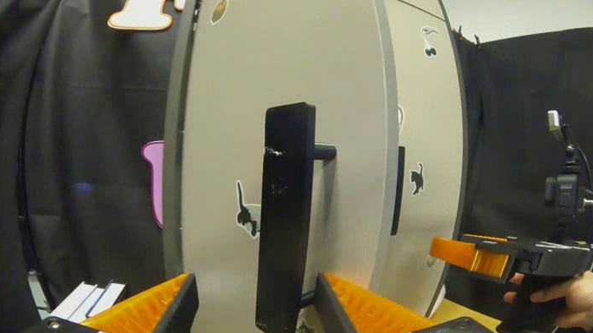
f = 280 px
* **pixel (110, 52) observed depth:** 47.8 centimetres
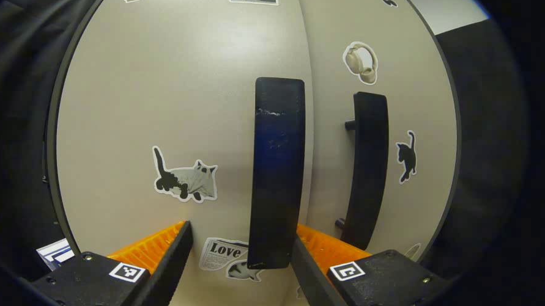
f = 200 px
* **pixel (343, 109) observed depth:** 16.2 centimetres
